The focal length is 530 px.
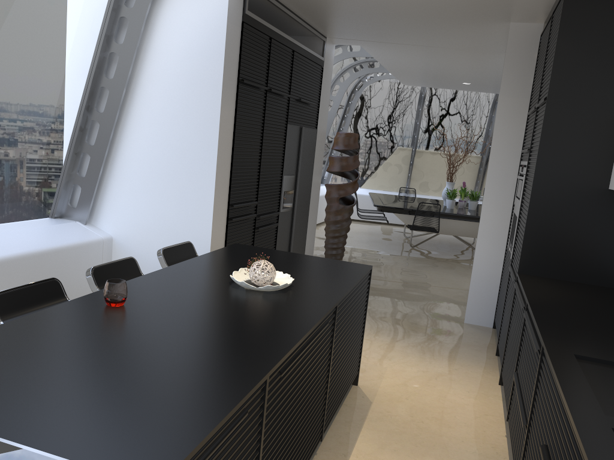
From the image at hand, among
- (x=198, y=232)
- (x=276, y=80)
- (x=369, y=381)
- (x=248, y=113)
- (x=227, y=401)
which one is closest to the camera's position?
(x=227, y=401)

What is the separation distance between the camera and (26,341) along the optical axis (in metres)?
1.82

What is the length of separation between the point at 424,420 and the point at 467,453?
372 mm

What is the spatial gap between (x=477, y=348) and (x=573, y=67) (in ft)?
7.91

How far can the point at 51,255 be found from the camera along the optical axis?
4.08 m

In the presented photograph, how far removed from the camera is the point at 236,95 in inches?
176

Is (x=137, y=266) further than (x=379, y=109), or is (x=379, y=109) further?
(x=379, y=109)

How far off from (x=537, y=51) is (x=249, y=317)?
4.03 m

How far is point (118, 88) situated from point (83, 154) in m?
0.73

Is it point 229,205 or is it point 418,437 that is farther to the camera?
point 229,205

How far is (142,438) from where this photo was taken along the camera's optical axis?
1318mm

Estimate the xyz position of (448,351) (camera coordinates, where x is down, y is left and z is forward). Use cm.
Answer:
(103, -120, 451)

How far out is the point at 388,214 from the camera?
11.8 m

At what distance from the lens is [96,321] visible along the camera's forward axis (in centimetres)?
206

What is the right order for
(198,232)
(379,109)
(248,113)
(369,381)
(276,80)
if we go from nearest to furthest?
(369,381), (198,232), (248,113), (276,80), (379,109)

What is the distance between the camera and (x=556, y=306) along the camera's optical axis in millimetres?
2994

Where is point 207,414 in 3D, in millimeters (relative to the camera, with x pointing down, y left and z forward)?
(508, 273, 1461)

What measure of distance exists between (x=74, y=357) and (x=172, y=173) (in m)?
2.90

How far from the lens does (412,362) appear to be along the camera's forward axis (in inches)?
166

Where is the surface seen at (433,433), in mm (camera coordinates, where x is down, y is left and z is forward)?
(1208, -749, 3156)

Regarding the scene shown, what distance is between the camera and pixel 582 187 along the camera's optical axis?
361 centimetres

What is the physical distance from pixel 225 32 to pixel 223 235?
1664mm

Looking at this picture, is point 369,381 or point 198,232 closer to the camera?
point 369,381
